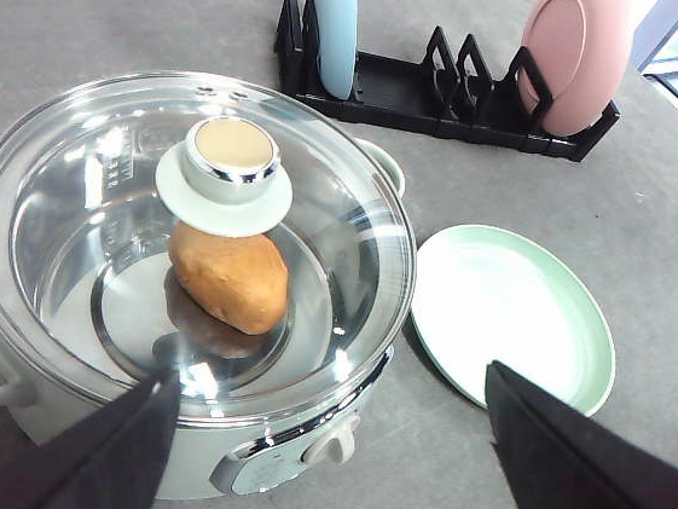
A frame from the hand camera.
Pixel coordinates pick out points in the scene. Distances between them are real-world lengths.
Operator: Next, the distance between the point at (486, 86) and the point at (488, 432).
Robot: approx. 0.414 m
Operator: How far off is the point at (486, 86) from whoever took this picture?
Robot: approx. 0.665 m
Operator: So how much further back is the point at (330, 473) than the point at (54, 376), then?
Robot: approx. 0.149 m
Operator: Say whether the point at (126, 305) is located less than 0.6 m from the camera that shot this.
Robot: yes
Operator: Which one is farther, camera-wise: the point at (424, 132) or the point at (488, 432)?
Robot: the point at (424, 132)
